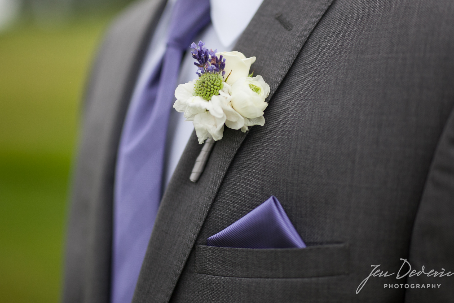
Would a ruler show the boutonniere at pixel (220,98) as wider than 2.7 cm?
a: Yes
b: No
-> a
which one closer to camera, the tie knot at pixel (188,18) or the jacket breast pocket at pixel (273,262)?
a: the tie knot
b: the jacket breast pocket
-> b
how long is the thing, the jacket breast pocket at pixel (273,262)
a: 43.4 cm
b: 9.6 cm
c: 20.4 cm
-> b
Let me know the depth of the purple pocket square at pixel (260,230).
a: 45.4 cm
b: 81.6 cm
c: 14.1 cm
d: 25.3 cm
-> d
